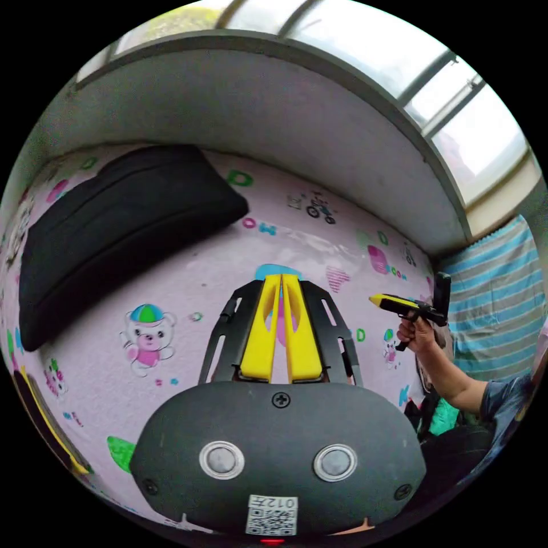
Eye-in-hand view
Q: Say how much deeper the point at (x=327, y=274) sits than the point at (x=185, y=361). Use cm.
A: 15.4
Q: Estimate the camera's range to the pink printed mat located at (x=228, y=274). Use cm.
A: 27.1
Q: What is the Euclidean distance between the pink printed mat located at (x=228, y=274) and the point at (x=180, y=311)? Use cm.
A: 10.3
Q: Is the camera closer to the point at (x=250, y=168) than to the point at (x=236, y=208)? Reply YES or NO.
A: NO
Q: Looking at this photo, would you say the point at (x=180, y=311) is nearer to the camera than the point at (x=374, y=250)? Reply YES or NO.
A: YES
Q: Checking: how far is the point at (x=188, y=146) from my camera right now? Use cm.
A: 32.9
